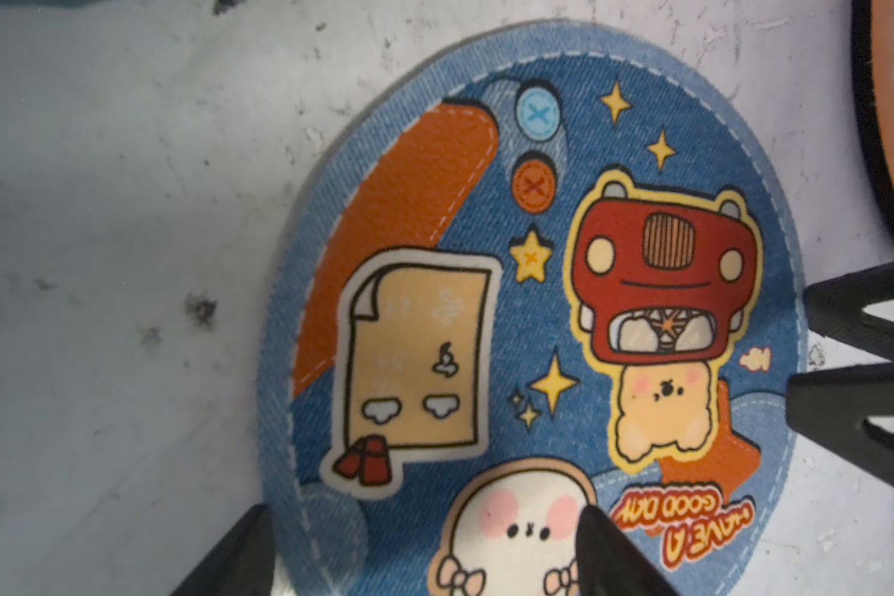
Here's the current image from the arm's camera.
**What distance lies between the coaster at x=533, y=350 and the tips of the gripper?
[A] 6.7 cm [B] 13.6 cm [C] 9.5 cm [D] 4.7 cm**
D

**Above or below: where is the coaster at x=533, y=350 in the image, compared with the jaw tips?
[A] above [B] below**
A

